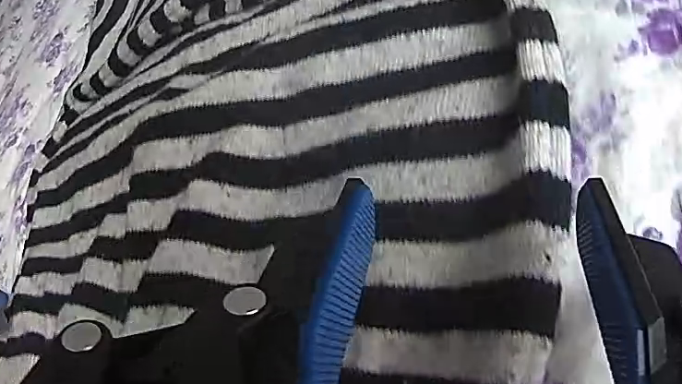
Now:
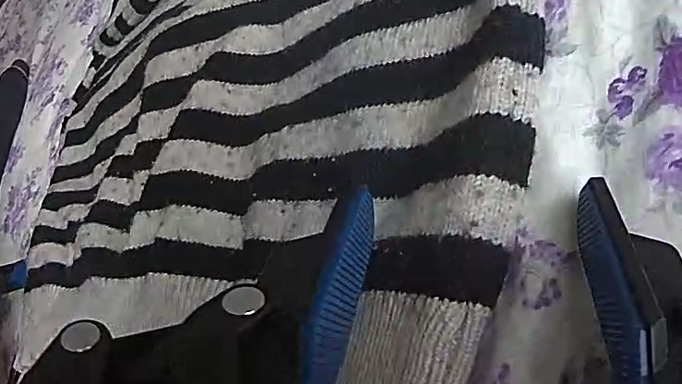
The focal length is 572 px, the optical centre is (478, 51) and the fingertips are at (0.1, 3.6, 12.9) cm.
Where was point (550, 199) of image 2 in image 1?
[573, 347]
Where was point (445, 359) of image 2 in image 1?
out of view
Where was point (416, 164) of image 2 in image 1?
[443, 304]
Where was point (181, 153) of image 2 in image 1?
[180, 255]
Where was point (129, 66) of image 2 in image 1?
[112, 140]
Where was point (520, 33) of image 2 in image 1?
[551, 199]
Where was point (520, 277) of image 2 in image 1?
out of view
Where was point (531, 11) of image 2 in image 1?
[560, 176]
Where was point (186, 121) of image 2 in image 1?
[184, 222]
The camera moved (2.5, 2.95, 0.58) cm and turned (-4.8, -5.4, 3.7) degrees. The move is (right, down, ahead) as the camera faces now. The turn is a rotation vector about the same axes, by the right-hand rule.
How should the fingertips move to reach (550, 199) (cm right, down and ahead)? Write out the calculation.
Match in image 1: (573, 347)
Lens distortion: too large to triangulate
Depth by eye ~ 12.5 cm
Right of the camera = (x - centre x) * depth / focal length = (550 - 478) * 12.5 / 572 = 1.6 cm
Down from the camera = (y - centre y) * depth / focal length = (199 - 51) * 12.5 / 572 = 3.2 cm
Offset = (right, down, depth) - fingertips = (1.6, 3.2, 12.5) - (0.1, 3.6, 12.9) = (1.5, -0.4, -0.4) cm
Would closing now pinch that exact spot? yes
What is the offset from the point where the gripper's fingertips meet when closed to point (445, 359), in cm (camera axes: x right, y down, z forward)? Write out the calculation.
Match in image 1: out of view, so can't triangulate
Depth by eye ~ 11.1 cm
Right of the camera ~ -0.7 cm
Down from the camera ~ 6.7 cm
Offset = (right, down, depth) - fingertips = (-0.7, 6.7, 11.1) - (0.1, 3.6, 12.9) = (-0.8, 3.1, -1.8) cm
Would closing now pinch that exact spot? no
